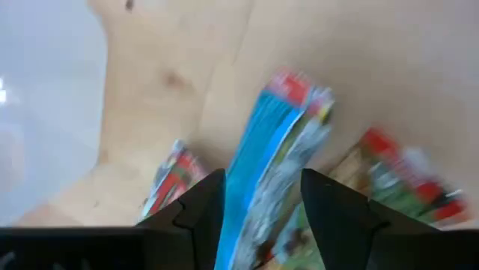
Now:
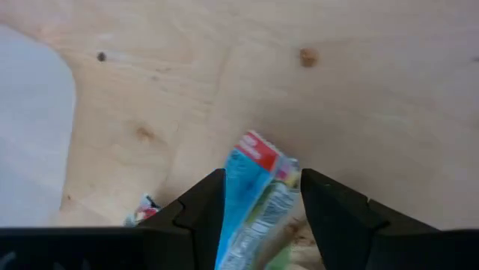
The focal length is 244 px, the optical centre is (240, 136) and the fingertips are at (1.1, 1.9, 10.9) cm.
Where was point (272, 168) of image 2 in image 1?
[303, 102]
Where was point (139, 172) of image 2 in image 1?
[171, 121]
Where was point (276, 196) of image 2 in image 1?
[307, 132]
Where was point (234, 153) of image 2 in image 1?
[264, 92]
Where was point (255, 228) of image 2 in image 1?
[283, 168]
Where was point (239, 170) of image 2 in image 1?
[269, 107]
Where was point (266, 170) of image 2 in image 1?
[296, 105]
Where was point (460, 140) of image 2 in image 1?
out of view
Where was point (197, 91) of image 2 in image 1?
[227, 30]
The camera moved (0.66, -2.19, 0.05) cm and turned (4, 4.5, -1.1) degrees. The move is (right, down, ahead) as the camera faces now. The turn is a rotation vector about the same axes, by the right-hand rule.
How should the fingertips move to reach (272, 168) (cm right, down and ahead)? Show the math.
In image 1: (303, 102)
Lens distortion: small
Without the rotation = (303, 102) rotated by (-4, -4.5, 1.1) degrees = (283, 121)
Shift in y = 121 - 168 = -47 px
Pixels from centre = 121 - 136 = -15 px
Depth = (focal length * move down - pixels from centre * move ahead) / shift = (244 * (-2.19) - (-15) * 0.05) / (-47) = (-534.36 - (-0.75)) / (-47) = -533.61 / (-47) = 11.4 cm
Right of the camera = (x - centre x) * depth / focal length = (272 - 240) * 11.4 / 244 = 1.5 cm
Down from the camera = (y - centre y) * depth / focal length = (168 - 136) * 11.4 / 244 = 1.5 cm
From the fingertips = (right, down, depth) - fingertips = (1.5, 1.5, 11.4) - (1.1, 1.9, 10.9) = (0.4, -0.4, 0.5) cm
Between the fingers? yes
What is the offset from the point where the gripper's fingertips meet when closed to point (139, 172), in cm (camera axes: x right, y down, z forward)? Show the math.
In image 1: (171, 121)
Lens distortion: small
Without the rotation = (171, 121) rotated by (-4, -4.5, 1.1) degrees = (150, 136)
Shift in y = 136 - 172 = -36 px
Pixels from centre = 136 - 136 = 0 px
Depth = (focal length * move down - pixels from centre * move ahead) / shift = (244 * (-2.19) - 0 * 0.05) / (-36) = (-534.36 - 0) / (-36) = -534.36 / (-36) = 14.8 cm
Right of the camera = (x - centre x) * depth / focal length = (139 - 240) * 14.8 / 244 = -6.1 cm
Down from the camera = (y - centre y) * depth / focal length = (172 - 136) * 14.8 / 244 = 2.2 cm
From the fingertips = (right, down, depth) - fingertips = (-6.1, 2.2, 14.8) - (1.1, 1.9, 10.9) = (-7.2, 0.3, 3.9) cm
Between the fingers? no
